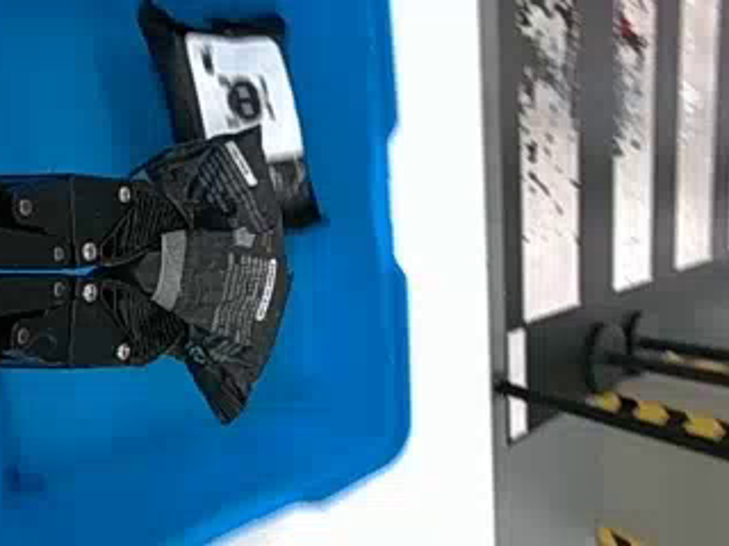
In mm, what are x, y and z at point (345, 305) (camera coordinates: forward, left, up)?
(314, 13, -21)

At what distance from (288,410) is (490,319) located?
149.7cm

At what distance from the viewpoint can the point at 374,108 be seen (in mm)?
281

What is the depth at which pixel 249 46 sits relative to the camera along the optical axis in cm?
25.8

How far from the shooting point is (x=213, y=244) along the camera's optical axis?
0.536ft

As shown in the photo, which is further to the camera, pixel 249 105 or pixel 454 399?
pixel 454 399

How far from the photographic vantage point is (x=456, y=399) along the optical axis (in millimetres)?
453

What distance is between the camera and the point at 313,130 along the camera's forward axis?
0.305 metres

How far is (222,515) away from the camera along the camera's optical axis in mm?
240

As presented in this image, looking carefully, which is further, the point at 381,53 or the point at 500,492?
the point at 500,492

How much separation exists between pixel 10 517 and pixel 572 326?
2.174 m

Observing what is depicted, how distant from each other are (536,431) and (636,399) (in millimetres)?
600

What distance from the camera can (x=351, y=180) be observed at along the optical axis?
0.971ft

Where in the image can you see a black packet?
[238,274]

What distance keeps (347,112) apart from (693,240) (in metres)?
3.292

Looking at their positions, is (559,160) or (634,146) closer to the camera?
(559,160)

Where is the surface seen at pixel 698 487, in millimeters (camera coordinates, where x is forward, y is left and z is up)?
(2021, -1328, -860)

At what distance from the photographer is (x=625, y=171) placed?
2.332 metres
